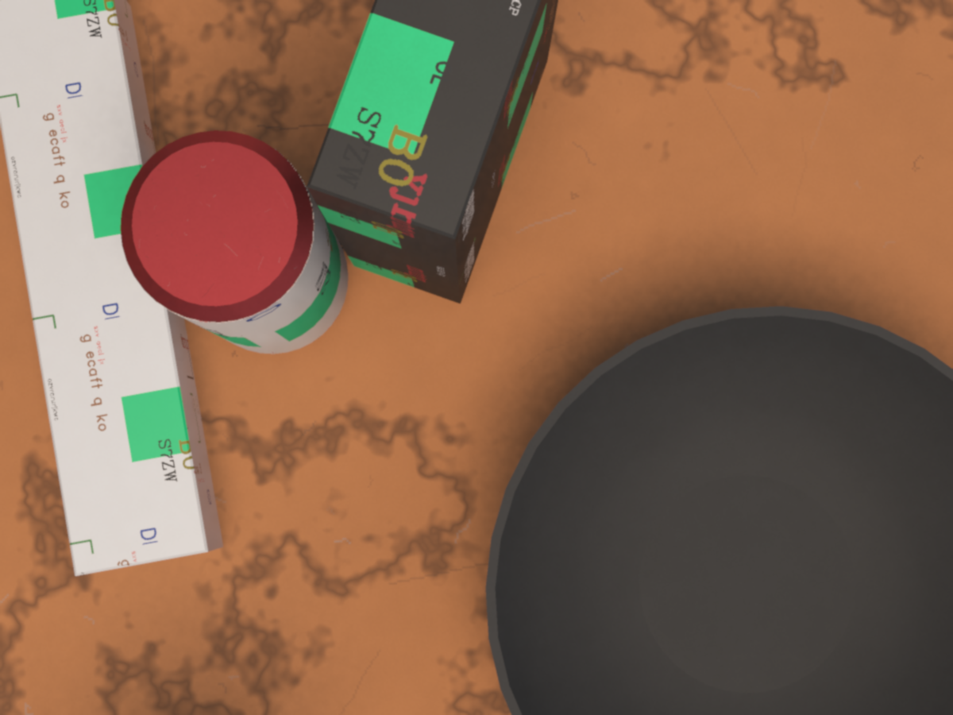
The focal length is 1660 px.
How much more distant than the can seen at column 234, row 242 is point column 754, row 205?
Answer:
Close to 5.4 inches.
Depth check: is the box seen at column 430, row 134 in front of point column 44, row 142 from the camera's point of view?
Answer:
Yes.
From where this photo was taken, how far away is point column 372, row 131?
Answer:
It's 16.5 inches away.
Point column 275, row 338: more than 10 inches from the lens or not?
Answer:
Yes.
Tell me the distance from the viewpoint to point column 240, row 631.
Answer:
Somewhere near 22.7 inches.
